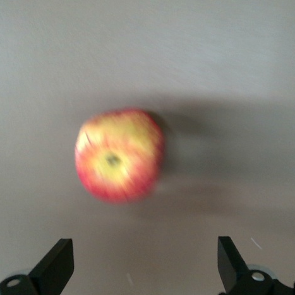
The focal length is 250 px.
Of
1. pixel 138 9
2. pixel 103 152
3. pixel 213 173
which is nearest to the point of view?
pixel 103 152

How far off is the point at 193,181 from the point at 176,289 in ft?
0.41

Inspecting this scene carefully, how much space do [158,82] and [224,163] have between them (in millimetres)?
89

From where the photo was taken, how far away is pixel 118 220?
24.5 centimetres

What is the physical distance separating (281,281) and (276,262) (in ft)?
0.07

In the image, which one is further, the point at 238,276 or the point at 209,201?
the point at 209,201

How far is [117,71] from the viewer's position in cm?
20.8

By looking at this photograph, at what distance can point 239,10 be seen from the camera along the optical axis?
17.9cm

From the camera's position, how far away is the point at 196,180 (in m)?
0.22

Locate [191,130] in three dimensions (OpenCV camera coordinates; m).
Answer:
(0.037, -0.015, 0.208)

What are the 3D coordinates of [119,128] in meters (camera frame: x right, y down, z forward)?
(-0.019, -0.013, 0.169)

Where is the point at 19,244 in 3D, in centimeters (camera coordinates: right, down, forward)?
(-14.2, 10.8, 27.7)

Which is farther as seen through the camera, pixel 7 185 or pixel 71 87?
pixel 7 185

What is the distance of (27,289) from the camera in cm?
10.0

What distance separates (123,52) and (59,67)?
59 millimetres

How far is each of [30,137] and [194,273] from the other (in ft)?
0.69

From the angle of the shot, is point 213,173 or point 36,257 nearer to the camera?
point 213,173

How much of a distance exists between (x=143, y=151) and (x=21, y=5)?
0.17 meters

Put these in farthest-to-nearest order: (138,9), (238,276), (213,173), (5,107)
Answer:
(5,107)
(213,173)
(138,9)
(238,276)

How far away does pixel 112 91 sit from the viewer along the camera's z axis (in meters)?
0.21

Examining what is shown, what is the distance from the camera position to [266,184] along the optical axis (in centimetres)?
20.7

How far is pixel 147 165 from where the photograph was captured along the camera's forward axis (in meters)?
0.16

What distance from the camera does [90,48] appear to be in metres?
0.21
